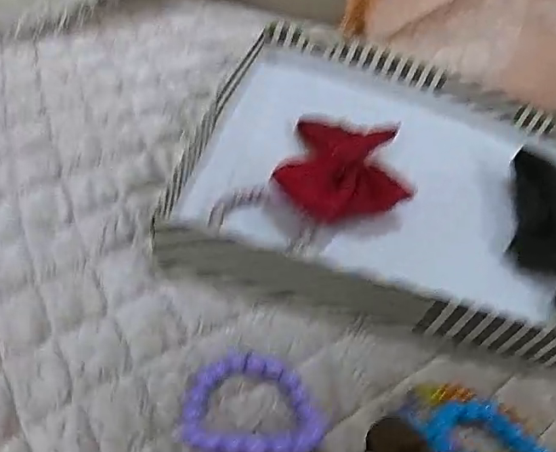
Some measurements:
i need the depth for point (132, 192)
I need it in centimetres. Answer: ~31.4 cm
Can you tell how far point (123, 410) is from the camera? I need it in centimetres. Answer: ~21.8 cm
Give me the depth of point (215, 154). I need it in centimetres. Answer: ~33.7 cm
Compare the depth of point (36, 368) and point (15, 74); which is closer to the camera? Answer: Point (36, 368)
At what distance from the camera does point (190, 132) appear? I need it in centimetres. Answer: ~36.1 cm
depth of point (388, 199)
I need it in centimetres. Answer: ~30.6 cm
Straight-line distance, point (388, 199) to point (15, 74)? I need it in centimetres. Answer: ~31.2 cm
